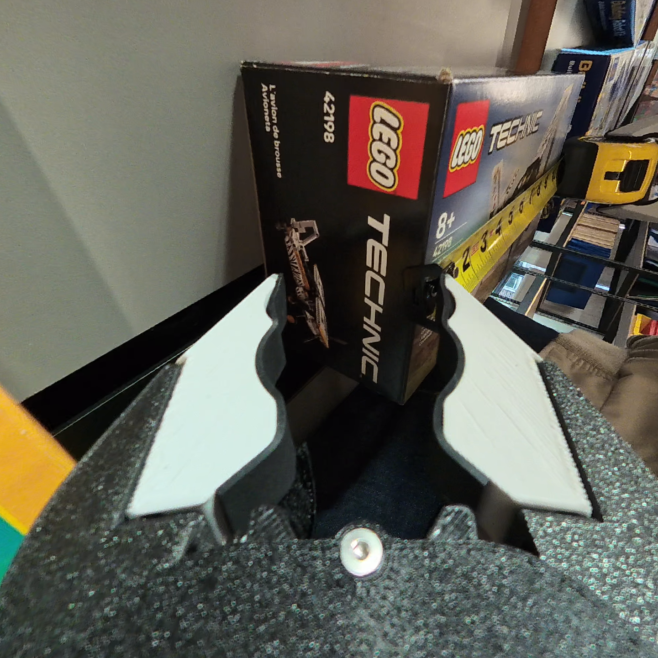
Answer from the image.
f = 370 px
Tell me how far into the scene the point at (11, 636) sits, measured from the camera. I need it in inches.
Roughly 2.1 in.
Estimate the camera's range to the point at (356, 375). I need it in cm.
I'd estimate 19.0 cm.
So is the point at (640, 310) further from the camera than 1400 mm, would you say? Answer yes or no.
Yes.
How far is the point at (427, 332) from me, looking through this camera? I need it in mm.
The point at (427, 332) sits about 169 mm away.
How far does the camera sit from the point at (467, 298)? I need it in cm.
About 11.3 cm from the camera.
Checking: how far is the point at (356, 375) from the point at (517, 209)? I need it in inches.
Roughly 5.7 in.
